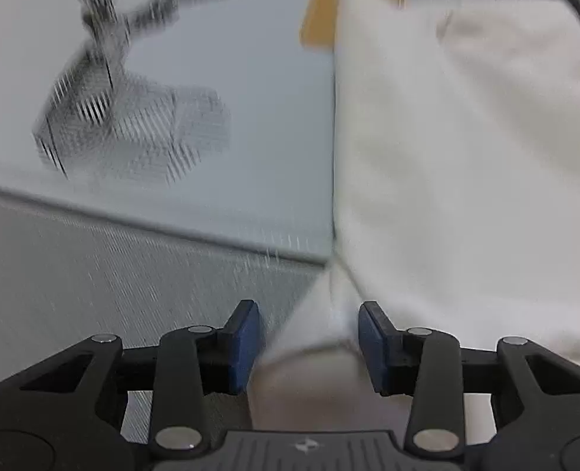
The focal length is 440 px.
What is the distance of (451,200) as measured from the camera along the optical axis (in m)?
0.18

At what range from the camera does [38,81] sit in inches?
9.88

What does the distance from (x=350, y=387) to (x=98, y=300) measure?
4.76 inches

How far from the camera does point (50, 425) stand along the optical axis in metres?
0.06

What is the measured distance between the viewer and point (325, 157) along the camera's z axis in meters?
0.21

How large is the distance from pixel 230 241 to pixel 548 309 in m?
0.14

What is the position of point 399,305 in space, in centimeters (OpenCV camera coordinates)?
(4.3, 2.8, 16.6)

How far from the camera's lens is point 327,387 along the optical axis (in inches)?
6.72

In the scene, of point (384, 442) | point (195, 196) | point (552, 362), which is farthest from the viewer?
point (195, 196)

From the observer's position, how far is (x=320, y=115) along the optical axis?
22.4 centimetres

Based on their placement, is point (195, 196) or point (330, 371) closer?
point (330, 371)

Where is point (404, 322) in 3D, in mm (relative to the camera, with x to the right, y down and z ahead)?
(43, 34, 163)

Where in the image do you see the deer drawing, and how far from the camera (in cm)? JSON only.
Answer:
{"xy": [128, 89], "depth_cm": 24.0}

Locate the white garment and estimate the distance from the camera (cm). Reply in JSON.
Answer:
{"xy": [529, 177], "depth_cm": 19.2}

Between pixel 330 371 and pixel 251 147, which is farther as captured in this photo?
pixel 251 147

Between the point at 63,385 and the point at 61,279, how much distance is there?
134mm

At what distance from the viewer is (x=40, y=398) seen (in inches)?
2.63

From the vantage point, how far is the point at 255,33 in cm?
25.0

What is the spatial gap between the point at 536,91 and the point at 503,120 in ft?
0.09
